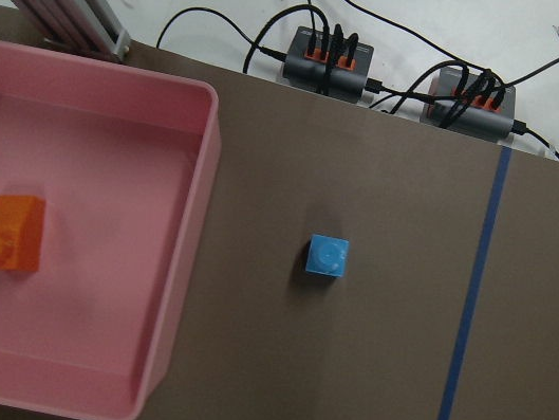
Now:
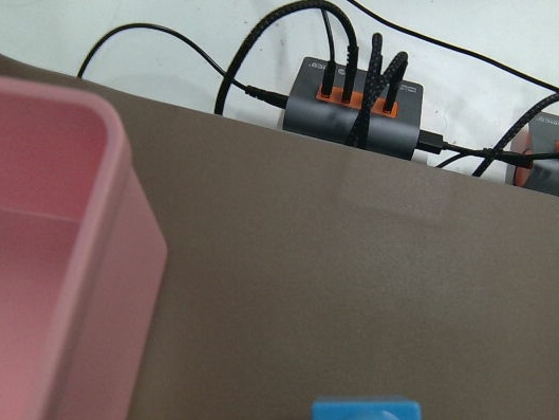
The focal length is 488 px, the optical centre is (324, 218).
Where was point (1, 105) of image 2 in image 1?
[169, 84]
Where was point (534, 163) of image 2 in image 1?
[435, 102]
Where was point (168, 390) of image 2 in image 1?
[225, 210]
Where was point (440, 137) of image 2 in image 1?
[380, 83]
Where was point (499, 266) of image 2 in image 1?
[388, 159]
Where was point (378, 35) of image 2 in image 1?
[337, 26]
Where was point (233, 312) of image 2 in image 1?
[254, 177]
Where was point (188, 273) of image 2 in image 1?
[233, 157]
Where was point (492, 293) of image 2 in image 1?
[383, 173]
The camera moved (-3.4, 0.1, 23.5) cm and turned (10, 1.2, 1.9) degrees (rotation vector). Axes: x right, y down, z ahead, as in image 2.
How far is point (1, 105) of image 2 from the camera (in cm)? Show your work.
Same point in image 1: (169, 84)
Lens distortion: small
Corrected for the turn = (169, 84) rotated by (-10, -1.2, -1.9) degrees = (160, 177)
Shift in x = 160 - 1 = 159 px
Pixels from centre = 160 - 324 = -164 px
Depth = (focal length * move right - pixels from centre * move ahead) / shift = (488 * (-3.4) - (-164) * 23.5) / 159 = (-1659.2 - (-3854)) / 159 = 2194.8 / 159 = 13.8 cm
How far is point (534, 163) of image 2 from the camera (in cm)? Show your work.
Same point in image 1: (435, 102)
Lens distortion: small
Corrected for the turn = (435, 102) rotated by (-10, -1.2, -1.9) degrees = (419, 186)
Shift in x = 419 - 534 = -115 px
Pixels from centre = 419 - 324 = 95 px
Depth = (focal length * move right - pixels from centre * move ahead) / shift = (488 * (-3.4) - 95 * 23.5) / (-115) = (-1659.2 - 2232.5) / (-115) = -3891.7 / (-115) = 33.8 cm
